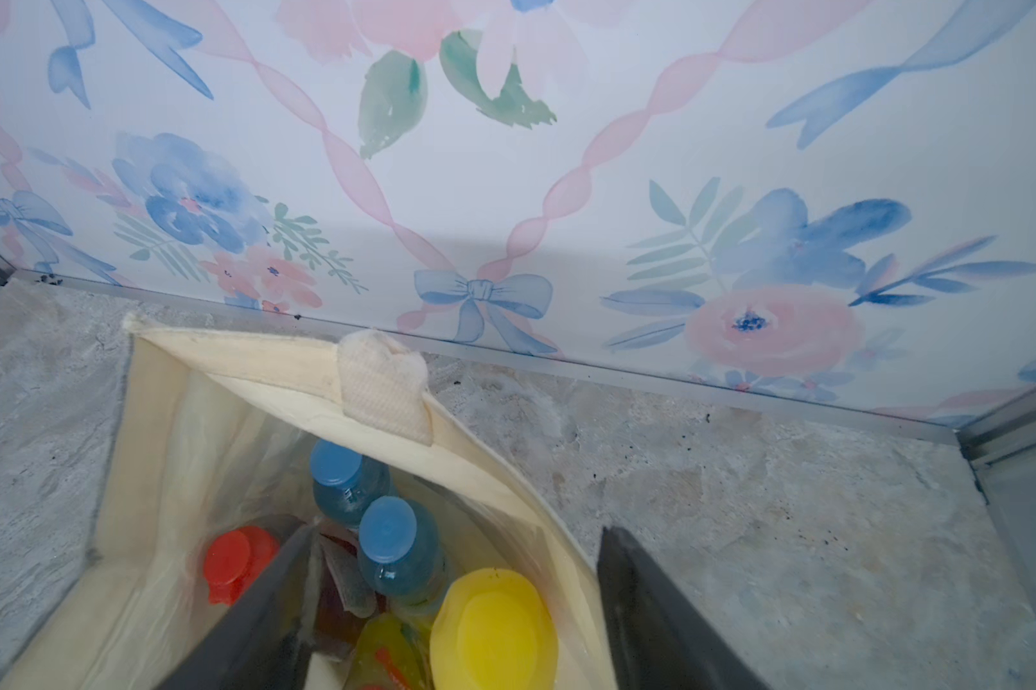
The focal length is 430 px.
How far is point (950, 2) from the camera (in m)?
0.22
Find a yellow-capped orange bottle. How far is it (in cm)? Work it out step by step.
Pixel: (493, 626)
Opposite edges: (430, 628), (555, 628)
Size in pixels = 555 - 430 = 125 px
Real size ≈ 4.6 cm
Depth = focal length * real size / size in pixels = 430 * 4.6 / 125 = 15.8 cm
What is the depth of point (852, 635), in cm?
33.2
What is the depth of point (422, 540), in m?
0.25
